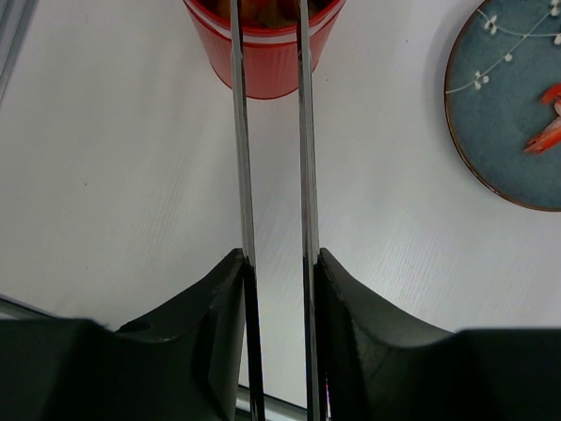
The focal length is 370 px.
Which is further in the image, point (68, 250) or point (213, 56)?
point (68, 250)

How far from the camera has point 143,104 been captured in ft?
1.105

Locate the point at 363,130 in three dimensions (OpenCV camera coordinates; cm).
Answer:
(7.8, -7.5, 34.5)

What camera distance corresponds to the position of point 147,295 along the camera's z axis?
13.76 inches

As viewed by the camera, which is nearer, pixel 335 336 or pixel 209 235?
pixel 335 336

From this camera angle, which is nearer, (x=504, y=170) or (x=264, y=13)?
(x=264, y=13)

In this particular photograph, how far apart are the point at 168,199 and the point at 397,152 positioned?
0.721 feet

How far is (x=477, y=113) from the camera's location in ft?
1.099

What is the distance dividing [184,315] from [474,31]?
356 millimetres

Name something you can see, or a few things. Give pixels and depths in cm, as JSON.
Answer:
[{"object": "red lunch box", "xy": [264, 49], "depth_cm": 21.2}]

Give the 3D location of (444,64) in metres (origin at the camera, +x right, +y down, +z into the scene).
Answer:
(0.154, -0.137, 0.343)

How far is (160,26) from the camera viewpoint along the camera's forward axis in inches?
13.07

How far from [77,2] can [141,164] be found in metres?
0.156

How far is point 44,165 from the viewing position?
33.7 centimetres

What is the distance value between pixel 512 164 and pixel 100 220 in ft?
1.273

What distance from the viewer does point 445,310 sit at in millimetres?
360

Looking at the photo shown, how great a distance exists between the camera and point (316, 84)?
34.0 centimetres

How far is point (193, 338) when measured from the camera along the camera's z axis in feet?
0.208
